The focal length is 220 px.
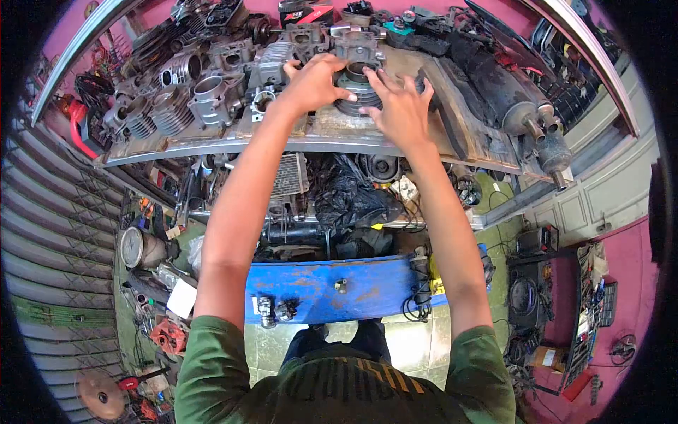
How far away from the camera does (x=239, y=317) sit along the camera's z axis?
257 mm

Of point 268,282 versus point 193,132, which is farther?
point 268,282

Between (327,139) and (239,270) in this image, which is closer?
(239,270)

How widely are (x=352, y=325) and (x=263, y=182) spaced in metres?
1.253

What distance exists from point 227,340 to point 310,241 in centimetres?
111.2

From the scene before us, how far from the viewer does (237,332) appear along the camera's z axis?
8.21 inches

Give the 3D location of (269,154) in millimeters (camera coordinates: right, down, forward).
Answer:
(-87, -80, 282)

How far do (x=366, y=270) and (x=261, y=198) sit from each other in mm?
720

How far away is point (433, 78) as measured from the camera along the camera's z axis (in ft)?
1.270

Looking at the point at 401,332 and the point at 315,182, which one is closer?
the point at 315,182

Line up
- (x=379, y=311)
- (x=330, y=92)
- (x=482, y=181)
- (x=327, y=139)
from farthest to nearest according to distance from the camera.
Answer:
(x=482, y=181), (x=379, y=311), (x=327, y=139), (x=330, y=92)

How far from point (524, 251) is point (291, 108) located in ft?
6.345

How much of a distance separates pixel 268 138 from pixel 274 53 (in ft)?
0.735

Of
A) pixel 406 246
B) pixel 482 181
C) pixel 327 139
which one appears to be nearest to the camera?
pixel 327 139

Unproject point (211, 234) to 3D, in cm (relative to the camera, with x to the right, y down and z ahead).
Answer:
(-15.8, 2.8, 25.2)

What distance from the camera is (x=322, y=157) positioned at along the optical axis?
93.7cm

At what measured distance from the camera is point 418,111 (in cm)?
30.4

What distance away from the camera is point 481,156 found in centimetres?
38.7

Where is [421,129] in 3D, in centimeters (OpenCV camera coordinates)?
(14.1, -13.4, 31.0)

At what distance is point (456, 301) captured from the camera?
0.276 metres

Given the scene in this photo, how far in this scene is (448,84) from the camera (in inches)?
18.05

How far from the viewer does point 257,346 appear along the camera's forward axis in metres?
1.180

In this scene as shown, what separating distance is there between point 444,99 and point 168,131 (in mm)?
623
